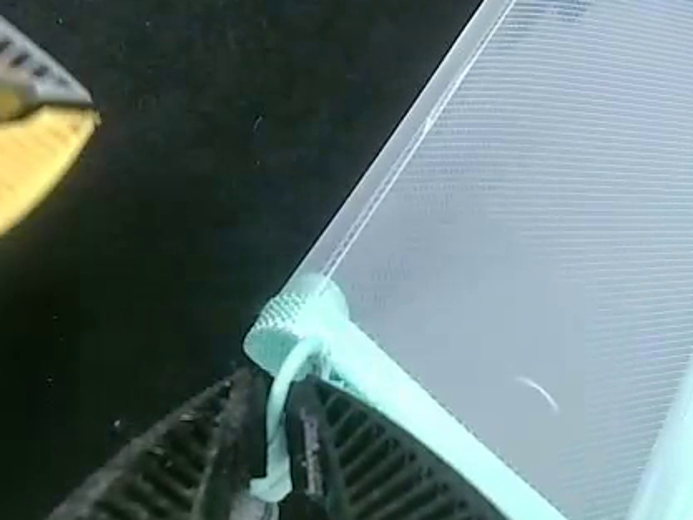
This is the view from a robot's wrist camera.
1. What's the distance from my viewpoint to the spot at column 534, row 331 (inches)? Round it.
7
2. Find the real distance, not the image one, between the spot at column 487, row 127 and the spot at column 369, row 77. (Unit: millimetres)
55
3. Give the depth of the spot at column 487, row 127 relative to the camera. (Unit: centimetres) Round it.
19
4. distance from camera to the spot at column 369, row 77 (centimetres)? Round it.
23
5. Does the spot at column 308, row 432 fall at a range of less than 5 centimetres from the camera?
no
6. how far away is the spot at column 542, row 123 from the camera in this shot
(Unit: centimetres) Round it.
19
